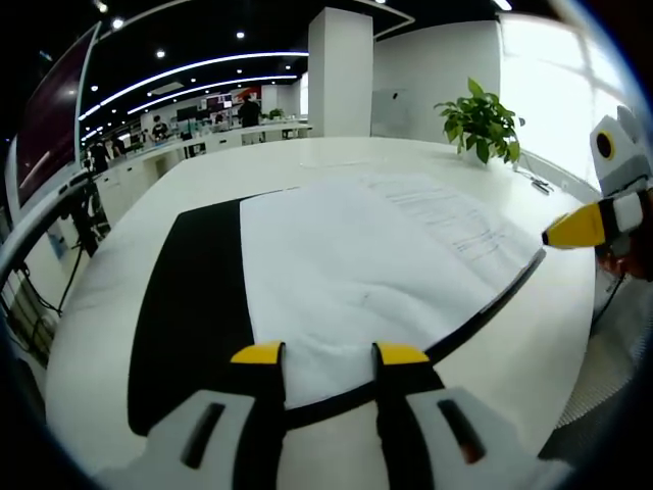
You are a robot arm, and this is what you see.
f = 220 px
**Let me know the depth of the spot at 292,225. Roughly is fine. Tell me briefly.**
Around 24 centimeters.

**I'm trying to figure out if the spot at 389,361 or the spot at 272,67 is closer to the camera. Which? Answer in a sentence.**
The closer one is the spot at 389,361.

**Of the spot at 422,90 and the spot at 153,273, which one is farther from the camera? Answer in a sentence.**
The spot at 422,90 is further away.

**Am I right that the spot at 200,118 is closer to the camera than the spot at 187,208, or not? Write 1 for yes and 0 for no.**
0

